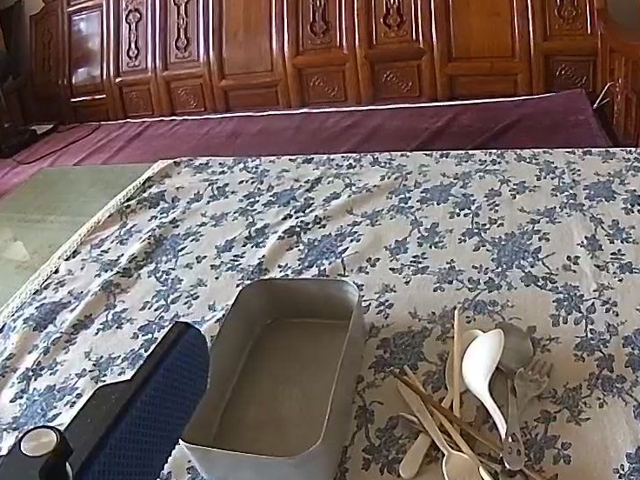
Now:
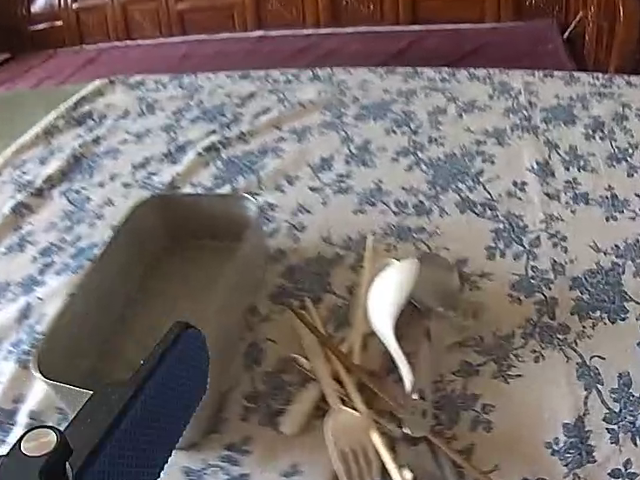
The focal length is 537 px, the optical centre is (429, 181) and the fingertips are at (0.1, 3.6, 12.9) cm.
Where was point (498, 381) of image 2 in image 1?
[572, 424]
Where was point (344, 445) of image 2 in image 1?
out of view
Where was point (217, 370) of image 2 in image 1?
[336, 430]
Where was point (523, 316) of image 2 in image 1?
[587, 371]
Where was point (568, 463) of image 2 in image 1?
out of view
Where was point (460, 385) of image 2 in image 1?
[542, 429]
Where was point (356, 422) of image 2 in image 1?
[465, 462]
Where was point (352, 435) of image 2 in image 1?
[464, 473]
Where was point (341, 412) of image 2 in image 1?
[452, 456]
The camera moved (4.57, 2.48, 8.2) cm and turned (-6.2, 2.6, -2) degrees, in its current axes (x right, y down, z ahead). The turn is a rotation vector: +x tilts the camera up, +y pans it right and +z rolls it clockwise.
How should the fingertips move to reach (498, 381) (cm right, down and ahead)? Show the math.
Same point in image 1: (572, 424)
Lens distortion: too large to triangulate
Depth ≈ 33.3 cm
Right of the camera ≈ 4.5 cm
Down from the camera ≈ 13.1 cm
Offset = (right, down, depth) - fingertips = (4.5, 13.1, 33.3) - (0.1, 3.6, 12.9) = (4.4, 9.5, 20.4) cm
If I closed now, would that point be between the fingertips? no
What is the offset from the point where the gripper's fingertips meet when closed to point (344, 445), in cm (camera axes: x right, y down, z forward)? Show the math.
Same point in image 1: out of view, so can't triangulate
Depth ≈ 27.4 cm
Right of the camera ≈ -4.8 cm
Down from the camera ≈ 14.9 cm
Offset = (right, down, depth) - fingertips = (-4.8, 14.9, 27.4) - (0.1, 3.6, 12.9) = (-4.9, 11.3, 14.5) cm
If I closed now, would that point be between the fingertips? no
